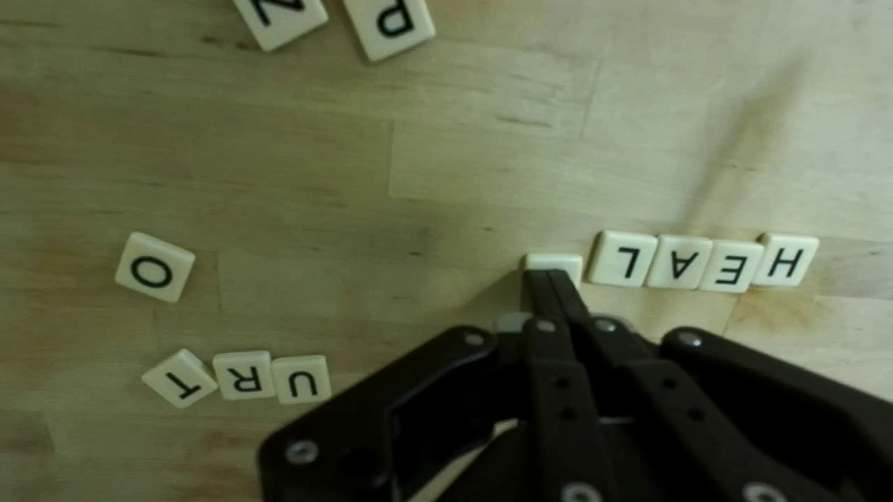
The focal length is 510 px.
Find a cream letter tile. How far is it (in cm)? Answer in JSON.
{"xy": [555, 261], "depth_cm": 17.0}
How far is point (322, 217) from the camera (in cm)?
15.8
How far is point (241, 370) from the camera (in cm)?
17.6
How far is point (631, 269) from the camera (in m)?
0.17
